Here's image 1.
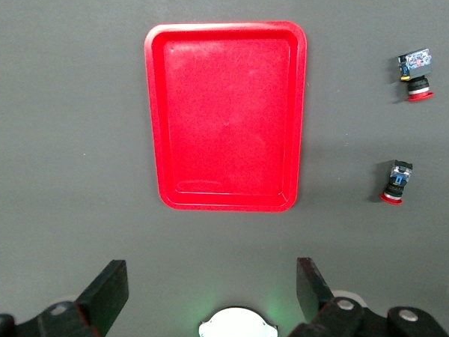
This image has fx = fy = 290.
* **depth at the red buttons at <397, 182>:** 0.508 m
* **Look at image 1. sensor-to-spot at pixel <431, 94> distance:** 0.460 m
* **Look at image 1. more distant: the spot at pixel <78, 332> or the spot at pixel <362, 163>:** The spot at pixel <362, 163>
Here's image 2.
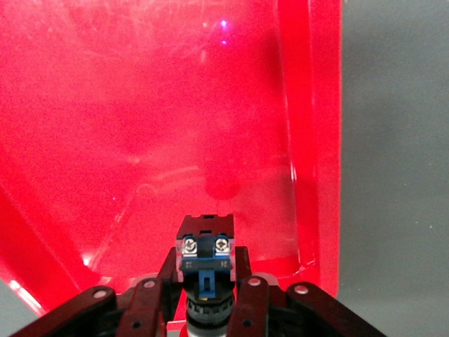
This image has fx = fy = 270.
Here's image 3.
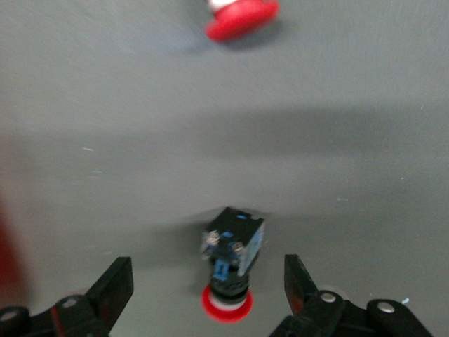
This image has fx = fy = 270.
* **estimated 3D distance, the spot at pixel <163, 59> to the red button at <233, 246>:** 0.120 m
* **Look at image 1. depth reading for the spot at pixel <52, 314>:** 0.103 m
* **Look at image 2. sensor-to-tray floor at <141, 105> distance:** 0.170 m
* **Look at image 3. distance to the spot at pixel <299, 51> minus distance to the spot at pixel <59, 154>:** -0.028 m
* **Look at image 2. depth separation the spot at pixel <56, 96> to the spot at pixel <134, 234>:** 0.056 m
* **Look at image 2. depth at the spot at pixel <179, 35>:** 0.150 m
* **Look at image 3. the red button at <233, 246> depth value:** 0.165 m
